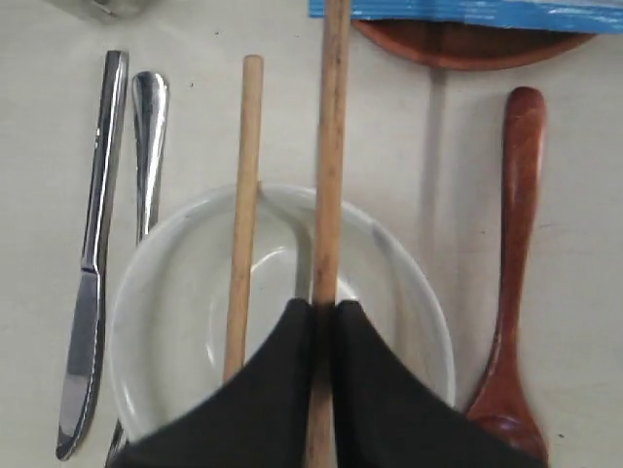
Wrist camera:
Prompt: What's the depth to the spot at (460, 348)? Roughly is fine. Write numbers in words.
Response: two hundred nine millimetres

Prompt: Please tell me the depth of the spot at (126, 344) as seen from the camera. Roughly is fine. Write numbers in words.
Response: one hundred ninety-two millimetres

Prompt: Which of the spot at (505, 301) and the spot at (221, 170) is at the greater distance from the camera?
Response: the spot at (221, 170)

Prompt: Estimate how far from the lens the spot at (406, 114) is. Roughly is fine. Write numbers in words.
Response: two hundred thirteen millimetres

